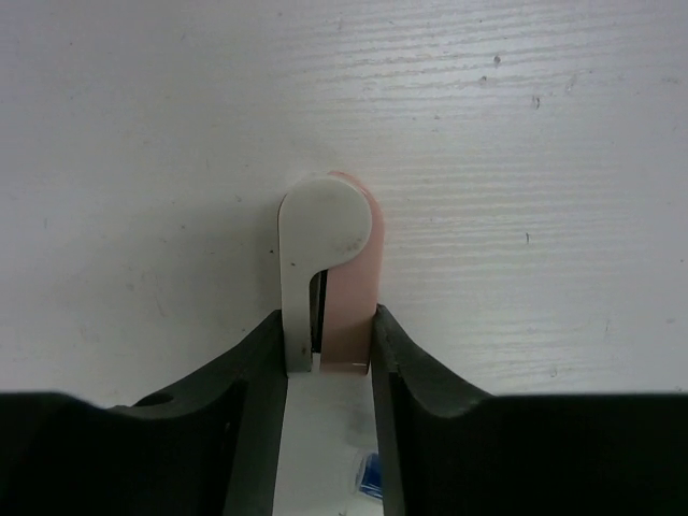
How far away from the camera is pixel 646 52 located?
135mm

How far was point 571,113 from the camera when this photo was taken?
5.47 inches

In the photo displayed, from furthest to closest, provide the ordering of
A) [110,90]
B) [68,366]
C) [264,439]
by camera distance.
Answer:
[68,366] > [110,90] > [264,439]

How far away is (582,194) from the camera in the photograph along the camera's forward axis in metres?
0.145

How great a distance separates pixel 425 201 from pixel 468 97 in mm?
36

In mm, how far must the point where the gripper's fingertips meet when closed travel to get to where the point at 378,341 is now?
44

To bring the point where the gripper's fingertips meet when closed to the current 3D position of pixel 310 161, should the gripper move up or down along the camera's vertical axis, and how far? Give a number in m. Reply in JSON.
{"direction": "up", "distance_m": 0.052}

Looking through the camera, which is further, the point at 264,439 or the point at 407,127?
the point at 407,127

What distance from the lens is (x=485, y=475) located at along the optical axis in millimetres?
30

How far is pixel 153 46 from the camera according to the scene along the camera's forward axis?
13.2 centimetres

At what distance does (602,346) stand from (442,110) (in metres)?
0.106

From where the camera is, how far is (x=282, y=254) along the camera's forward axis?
11.9cm

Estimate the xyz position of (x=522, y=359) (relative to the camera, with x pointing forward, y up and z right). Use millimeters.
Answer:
(158, -37, 66)

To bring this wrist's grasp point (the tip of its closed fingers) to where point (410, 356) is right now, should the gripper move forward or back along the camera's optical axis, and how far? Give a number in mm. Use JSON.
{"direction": "back", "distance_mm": 52}

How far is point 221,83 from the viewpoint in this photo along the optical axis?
0.135 m

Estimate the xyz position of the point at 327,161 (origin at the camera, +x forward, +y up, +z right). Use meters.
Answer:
(0.141, 0.033, -0.006)

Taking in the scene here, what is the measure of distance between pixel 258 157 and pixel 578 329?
13.0 centimetres

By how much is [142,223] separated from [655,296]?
0.184 metres

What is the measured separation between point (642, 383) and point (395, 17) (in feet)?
0.525

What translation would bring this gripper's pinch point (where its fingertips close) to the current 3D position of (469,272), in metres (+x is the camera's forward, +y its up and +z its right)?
(0.001, 0.015, 0.049)

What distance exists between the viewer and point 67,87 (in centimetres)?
13.4

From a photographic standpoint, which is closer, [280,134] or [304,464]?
[280,134]

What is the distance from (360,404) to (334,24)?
0.132 metres

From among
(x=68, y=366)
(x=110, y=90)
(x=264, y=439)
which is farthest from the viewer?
(x=68, y=366)

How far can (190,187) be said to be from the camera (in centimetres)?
14.1

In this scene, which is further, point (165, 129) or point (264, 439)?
point (165, 129)

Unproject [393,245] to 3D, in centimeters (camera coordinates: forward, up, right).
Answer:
(14.7, 0.5, 1.7)
